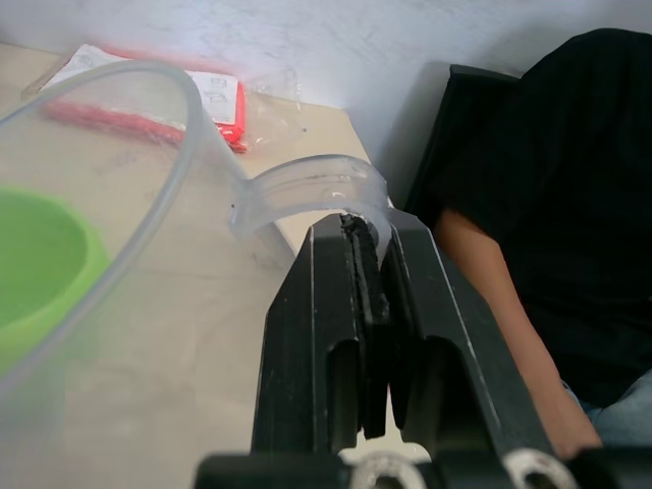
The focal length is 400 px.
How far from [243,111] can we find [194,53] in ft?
0.47

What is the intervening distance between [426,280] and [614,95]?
614mm

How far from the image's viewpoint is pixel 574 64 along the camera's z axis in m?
0.53

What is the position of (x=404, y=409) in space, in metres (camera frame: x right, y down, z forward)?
(0.013, 0.027, 0.064)

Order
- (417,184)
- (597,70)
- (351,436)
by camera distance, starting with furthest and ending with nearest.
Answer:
(417,184) → (597,70) → (351,436)

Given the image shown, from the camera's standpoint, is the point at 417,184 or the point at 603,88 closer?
the point at 603,88

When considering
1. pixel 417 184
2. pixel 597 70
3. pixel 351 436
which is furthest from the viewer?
pixel 417 184

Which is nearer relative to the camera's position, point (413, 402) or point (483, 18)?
point (413, 402)

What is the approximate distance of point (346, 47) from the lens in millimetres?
632

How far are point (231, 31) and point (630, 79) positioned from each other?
538 mm

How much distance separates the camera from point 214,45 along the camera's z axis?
0.57 metres

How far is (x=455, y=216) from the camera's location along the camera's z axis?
57.4cm

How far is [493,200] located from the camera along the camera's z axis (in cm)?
55.3

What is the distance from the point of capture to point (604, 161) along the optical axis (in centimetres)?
54.3

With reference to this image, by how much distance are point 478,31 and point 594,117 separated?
260 millimetres

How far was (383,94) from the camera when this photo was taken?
69.8 centimetres

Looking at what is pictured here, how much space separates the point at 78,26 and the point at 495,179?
59.9 cm

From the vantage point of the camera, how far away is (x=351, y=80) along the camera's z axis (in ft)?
2.19

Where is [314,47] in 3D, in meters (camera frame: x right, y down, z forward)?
(-0.018, -0.299, 0.610)

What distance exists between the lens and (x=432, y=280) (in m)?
0.06

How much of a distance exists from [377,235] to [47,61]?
605mm

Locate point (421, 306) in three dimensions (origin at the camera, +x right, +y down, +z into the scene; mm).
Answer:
(14, 10, 60)

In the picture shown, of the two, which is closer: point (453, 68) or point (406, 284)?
point (406, 284)
